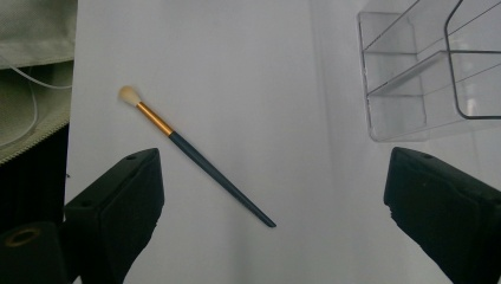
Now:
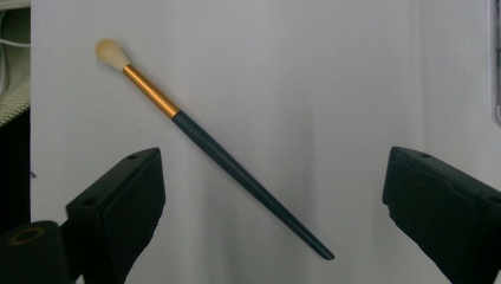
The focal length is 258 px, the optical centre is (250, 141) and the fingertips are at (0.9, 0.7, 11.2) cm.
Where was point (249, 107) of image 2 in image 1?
[220, 129]
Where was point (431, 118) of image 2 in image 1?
[333, 136]
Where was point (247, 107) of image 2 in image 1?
[219, 129]
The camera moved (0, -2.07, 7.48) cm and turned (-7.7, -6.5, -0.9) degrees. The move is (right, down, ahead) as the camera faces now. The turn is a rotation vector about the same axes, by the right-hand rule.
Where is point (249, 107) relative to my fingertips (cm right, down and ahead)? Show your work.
Same point in image 1: (220, 129)
Lens distortion: small
Corrected for the turn = (220, 129) rotated by (7.7, 6.5, 0.9) degrees = (250, 94)
Disparity in y = 94 - 107 = -13 px
Pixels from centre = 94 - 141 = -47 px
Depth = (focal length · move down - pixels from centre · move ahead) / disparity = (258 · (-2.07) - (-47) · 7.48) / (-13) = (-534.06 - (-351.56)) / (-13) = -182.5 / (-13) = 14.0 cm
Right of the camera = (x - centre x) · depth / focal length = (249 - 250) · 14.0 / 258 = -0.1 cm
Down from the camera = (y - centre y) · depth / focal length = (107 - 141) · 14.0 / 258 = -1.8 cm
From the fingertips = (right, down, depth) - fingertips = (-0.1, -1.8, 14.0) - (0.9, 0.7, 11.2) = (-1.0, -2.5, 2.8) cm
Between the fingers? no
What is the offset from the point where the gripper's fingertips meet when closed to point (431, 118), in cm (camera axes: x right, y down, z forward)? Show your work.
Same point in image 1: (333, 136)
Lens distortion: small
Corrected for the turn = (333, 136) rotated by (7.7, 6.5, 0.9) degrees = (368, 102)
Disparity in x = 368 - 431 = -63 px
Pixels from centre = 368 - 250 = 118 px
Depth = (focal length · move right - pixels from centre · move ahead) / disparity = (258 · 0 - 118 · 7.48) / (-63) = (0 - 882.64) / (-63) = -882.64 / (-63) = 14.0 cm
Right of the camera ≈ 10.0 cm
Down from the camera ≈ -1.3 cm
From the fingertips = (right, down, depth) - fingertips = (10.0, -1.3, 14.0) - (0.9, 0.7, 11.2) = (9.1, -2.0, 2.8) cm
Between the fingers? no
